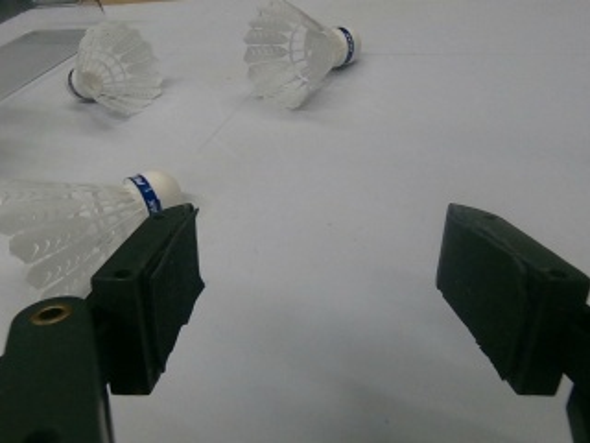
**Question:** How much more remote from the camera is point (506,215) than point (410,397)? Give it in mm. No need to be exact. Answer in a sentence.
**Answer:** How much farther point (506,215) is than point (410,397) from the camera: 46mm.

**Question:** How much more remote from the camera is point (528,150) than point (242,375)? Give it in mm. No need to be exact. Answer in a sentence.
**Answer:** How much farther point (528,150) is than point (242,375) from the camera: 59mm.

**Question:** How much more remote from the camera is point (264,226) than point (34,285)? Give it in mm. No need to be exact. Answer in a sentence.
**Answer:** How much farther point (264,226) is than point (34,285) from the camera: 44mm.

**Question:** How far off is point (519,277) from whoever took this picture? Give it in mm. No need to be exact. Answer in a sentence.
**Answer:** Relative to the camera, point (519,277) sits at a depth of 73mm.

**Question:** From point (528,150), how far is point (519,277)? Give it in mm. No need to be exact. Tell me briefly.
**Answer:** Point (528,150) and point (519,277) are 149mm apart.

